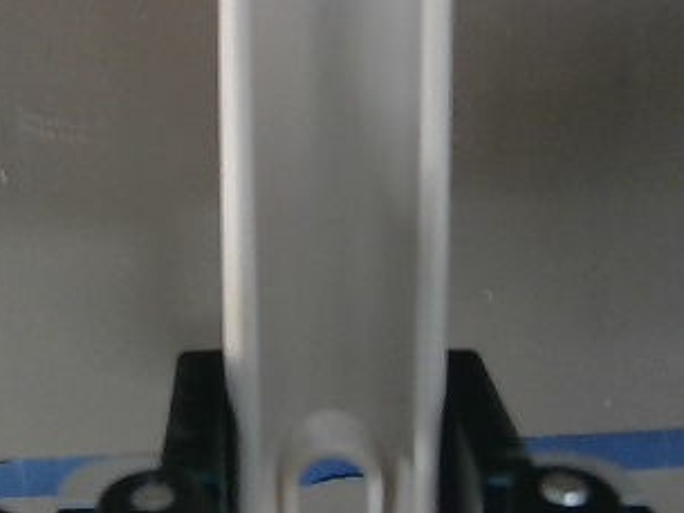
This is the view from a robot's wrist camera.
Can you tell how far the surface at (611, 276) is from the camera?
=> 9.1 in.
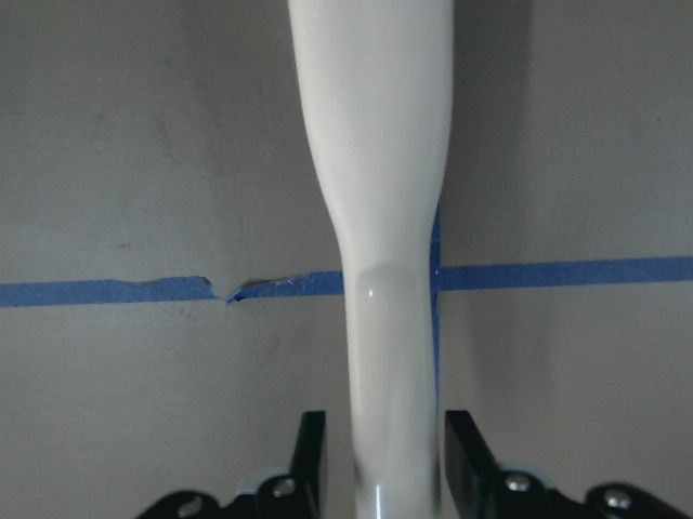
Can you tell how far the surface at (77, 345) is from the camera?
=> 8.1 in.
